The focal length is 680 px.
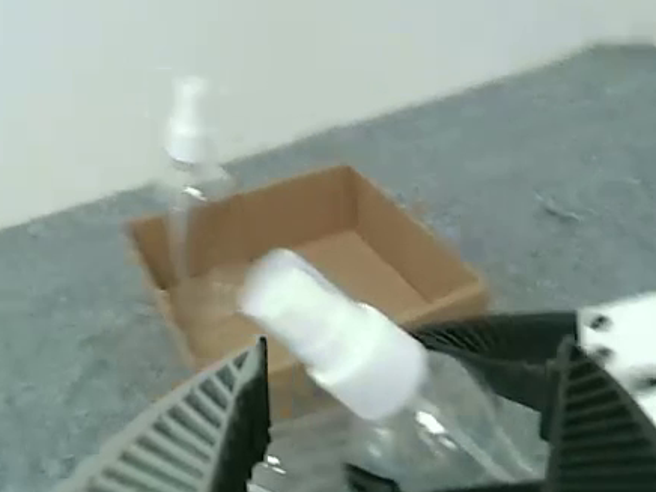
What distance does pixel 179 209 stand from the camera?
0.38 metres

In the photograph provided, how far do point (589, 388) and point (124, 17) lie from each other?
464mm

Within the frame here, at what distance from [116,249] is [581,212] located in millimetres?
342

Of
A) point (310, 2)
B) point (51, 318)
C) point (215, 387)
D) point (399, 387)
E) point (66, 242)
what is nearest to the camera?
point (215, 387)

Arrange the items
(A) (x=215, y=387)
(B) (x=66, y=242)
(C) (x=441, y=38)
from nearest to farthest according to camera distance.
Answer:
(A) (x=215, y=387), (B) (x=66, y=242), (C) (x=441, y=38)

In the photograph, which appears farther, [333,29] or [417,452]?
[333,29]

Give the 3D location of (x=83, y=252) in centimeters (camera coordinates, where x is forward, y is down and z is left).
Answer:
(48.1, 0.4, 17.2)

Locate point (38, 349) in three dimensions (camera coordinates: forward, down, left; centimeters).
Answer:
(40.1, 6.1, 16.9)

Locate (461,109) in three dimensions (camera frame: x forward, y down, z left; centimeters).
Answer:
(66.1, -13.4, -13.0)

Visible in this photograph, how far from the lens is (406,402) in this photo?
0.16 m

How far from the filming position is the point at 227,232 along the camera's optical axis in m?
0.45

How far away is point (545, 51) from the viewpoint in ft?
2.50

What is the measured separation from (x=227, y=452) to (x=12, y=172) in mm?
465

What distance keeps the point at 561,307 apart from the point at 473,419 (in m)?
0.27

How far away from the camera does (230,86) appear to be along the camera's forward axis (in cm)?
56.3

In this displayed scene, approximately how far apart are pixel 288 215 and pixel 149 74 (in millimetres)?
165

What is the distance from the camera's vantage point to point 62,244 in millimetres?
490

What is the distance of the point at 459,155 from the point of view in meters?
0.58

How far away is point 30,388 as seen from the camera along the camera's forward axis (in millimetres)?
376

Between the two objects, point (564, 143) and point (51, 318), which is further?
point (564, 143)

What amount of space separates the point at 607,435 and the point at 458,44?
24.88 inches

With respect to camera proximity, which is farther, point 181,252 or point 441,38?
point 441,38

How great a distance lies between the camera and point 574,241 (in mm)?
480
